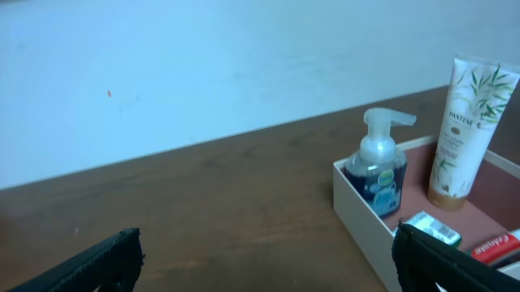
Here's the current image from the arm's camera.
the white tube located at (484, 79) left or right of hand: right
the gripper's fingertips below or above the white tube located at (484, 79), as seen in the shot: below
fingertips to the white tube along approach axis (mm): 218
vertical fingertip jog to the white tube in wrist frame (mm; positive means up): 12
